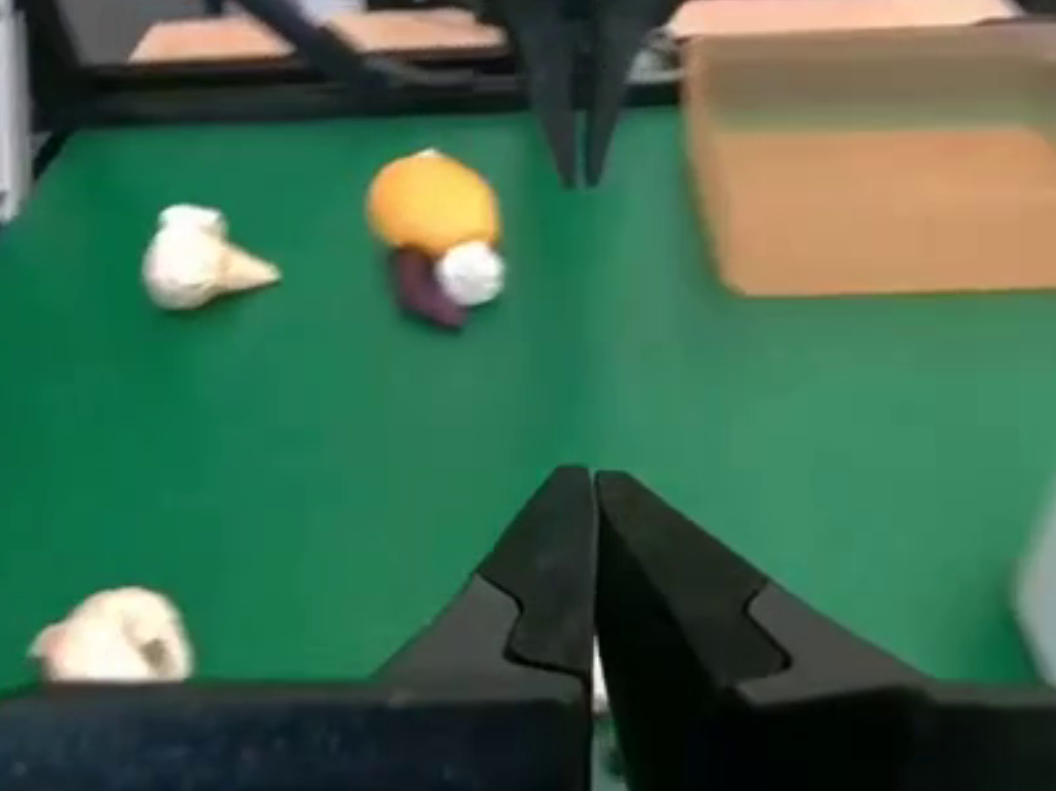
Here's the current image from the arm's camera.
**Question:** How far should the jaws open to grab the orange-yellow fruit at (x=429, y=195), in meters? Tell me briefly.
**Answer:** The orange-yellow fruit at (x=429, y=195) is roughly 0.067 m across.

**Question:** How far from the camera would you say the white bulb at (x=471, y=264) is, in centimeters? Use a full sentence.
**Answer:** The distance between the lens and the white bulb at (x=471, y=264) is 44.1 cm.

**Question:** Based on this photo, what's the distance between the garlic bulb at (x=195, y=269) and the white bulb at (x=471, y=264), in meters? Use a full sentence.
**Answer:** The segment joining the garlic bulb at (x=195, y=269) and the white bulb at (x=471, y=264) has a length of 0.149 m.

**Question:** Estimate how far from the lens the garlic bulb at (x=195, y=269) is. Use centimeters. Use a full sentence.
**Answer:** From the viewpoint of this photo, the garlic bulb at (x=195, y=269) is 45.1 cm away.

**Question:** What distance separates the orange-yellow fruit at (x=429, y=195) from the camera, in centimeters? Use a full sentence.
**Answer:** The camera is separated from the orange-yellow fruit at (x=429, y=195) by 45.4 cm.

